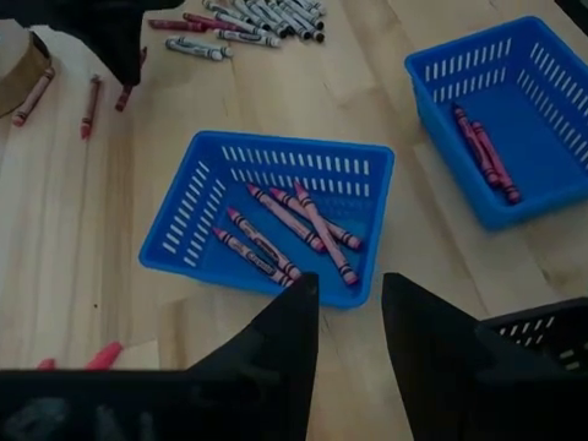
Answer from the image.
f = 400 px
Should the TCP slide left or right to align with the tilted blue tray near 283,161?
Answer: left
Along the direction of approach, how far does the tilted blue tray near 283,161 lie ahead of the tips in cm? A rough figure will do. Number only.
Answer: 20
